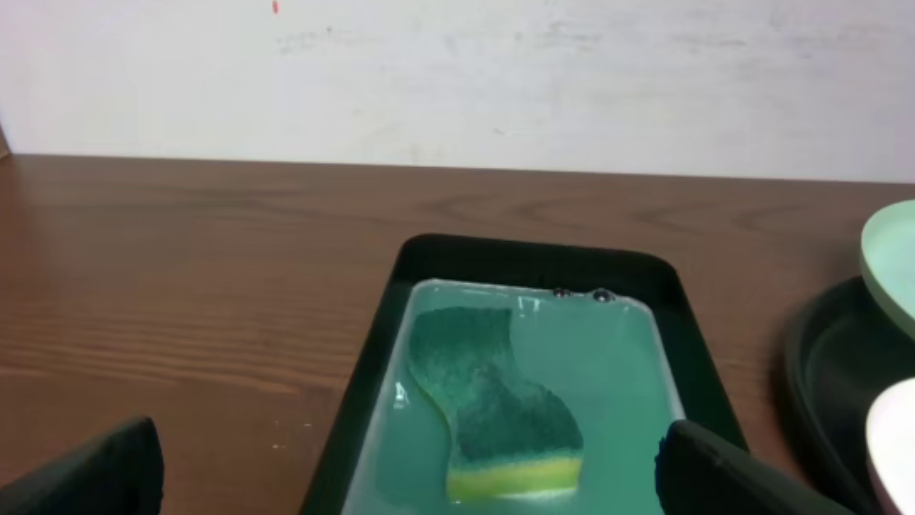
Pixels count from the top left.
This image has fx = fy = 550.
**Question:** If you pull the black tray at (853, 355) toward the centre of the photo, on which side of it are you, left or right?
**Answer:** left

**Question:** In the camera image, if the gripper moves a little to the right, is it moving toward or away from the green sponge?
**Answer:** toward

